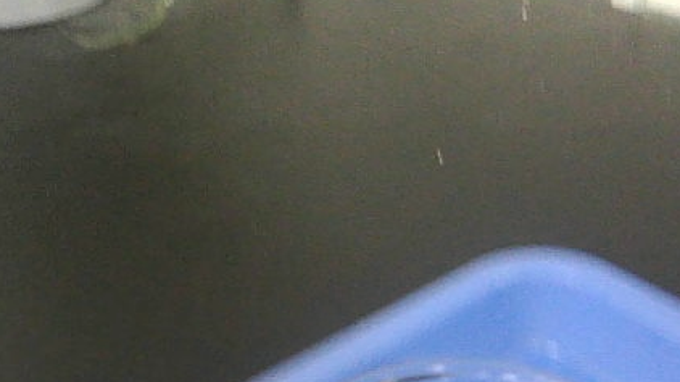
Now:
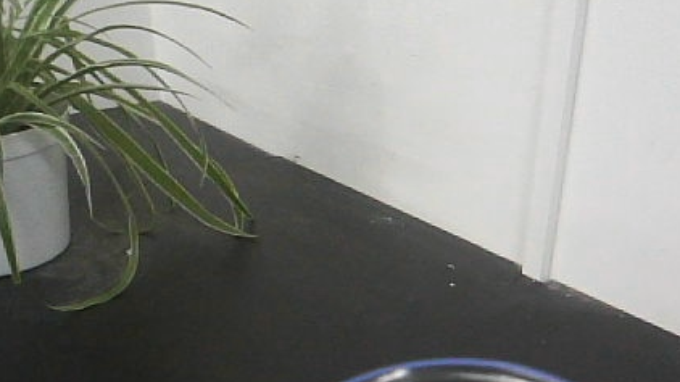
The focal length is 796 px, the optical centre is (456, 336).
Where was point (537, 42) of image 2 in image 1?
out of view
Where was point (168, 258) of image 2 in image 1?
[208, 7]
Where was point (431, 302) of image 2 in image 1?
[501, 33]
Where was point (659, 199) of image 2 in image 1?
out of view
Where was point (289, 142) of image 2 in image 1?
out of view
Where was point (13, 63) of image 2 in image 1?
out of view
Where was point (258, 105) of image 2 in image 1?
out of view
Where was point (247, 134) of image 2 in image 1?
out of view
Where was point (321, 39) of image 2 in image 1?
out of view
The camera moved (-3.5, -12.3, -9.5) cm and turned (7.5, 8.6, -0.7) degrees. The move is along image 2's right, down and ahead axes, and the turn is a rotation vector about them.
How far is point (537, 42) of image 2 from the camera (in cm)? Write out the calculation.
In image 1: out of view, so can't triangulate
Depth ≈ 72.6 cm
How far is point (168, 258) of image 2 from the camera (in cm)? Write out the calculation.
In image 1: (208, 7)
Lens distortion: small
With the camera's turn undone = (208, 7) rotated by (-7.5, -8.6, 0.7) degrees = (88, 104)
Parallax in y = 104 − 258 = -154 px
Pixels from centre = 104 − 336 = -232 px
Depth = (focal length × move down − pixels from centre × move ahead) ÷ parallax = (796 × (-12.3) − (-232) × (-9.5)) ÷ (-154) = (-9790.8 − 2204) ÷ (-154) = -11994.8 ÷ (-154) = 77.9 cm
